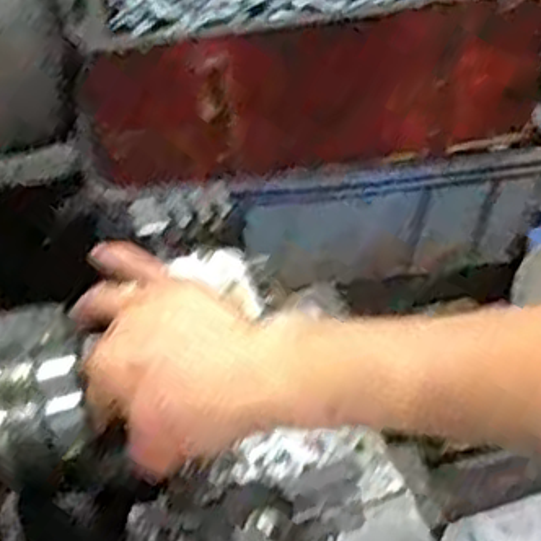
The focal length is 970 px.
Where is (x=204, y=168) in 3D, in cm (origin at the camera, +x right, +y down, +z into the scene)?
(-5.2, -8.0, 75.6)

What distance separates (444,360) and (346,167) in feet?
1.33

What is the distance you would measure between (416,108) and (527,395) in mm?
442

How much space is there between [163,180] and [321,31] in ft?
0.55

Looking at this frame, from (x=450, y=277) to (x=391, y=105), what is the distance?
0.20 metres

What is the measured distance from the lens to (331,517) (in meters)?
0.50

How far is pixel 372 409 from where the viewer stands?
0.42m

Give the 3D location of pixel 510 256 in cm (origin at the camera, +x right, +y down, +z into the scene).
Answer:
(22.6, -1.3, 90.4)

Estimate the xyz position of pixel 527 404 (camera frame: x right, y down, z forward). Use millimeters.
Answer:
(102, 53, 382)

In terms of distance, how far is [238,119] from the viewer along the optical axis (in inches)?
28.79

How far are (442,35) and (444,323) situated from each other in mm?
394

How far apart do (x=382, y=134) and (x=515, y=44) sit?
127 mm

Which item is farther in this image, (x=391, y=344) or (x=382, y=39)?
(x=382, y=39)

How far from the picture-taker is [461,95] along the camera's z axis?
0.78 m

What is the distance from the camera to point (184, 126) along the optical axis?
73.1 centimetres

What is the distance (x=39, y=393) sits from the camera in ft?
1.65

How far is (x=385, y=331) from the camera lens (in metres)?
0.42

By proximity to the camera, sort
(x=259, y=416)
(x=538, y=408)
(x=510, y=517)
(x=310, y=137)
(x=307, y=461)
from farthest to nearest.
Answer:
(x=310, y=137) > (x=510, y=517) > (x=307, y=461) > (x=259, y=416) > (x=538, y=408)

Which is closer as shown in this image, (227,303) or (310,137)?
(227,303)

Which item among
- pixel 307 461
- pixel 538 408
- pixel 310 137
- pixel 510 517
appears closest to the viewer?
pixel 538 408

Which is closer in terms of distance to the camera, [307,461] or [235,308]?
[307,461]

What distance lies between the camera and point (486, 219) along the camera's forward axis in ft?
2.94

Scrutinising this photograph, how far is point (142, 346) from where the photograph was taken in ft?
1.48
